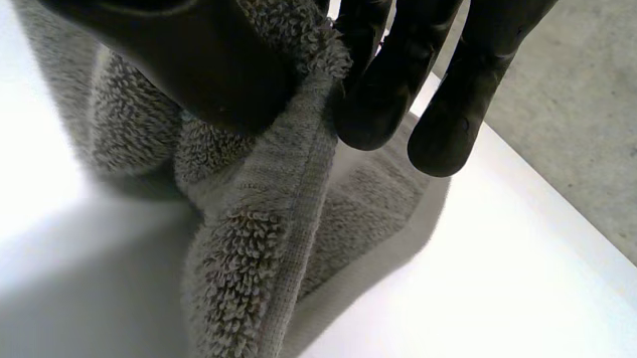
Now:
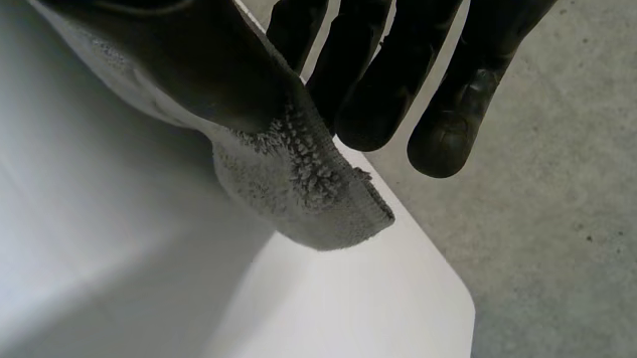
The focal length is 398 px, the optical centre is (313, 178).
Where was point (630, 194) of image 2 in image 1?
out of view
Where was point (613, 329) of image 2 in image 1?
out of view
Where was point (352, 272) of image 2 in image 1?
[582, 310]
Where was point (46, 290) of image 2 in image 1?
out of view
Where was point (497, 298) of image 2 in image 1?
out of view
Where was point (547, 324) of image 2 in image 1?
out of view
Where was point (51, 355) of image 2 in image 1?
out of view
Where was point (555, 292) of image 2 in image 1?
out of view
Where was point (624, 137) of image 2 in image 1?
out of view
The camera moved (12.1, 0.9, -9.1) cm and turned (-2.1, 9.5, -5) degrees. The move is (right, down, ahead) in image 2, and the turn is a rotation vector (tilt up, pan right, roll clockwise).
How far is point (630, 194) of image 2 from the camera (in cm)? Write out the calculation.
Same point in image 1: out of view, so can't triangulate
Estimated depth ≈ 57.1 cm
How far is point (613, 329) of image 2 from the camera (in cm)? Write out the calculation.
Same point in image 1: out of view, so can't triangulate
Estimated depth ≈ 62.5 cm
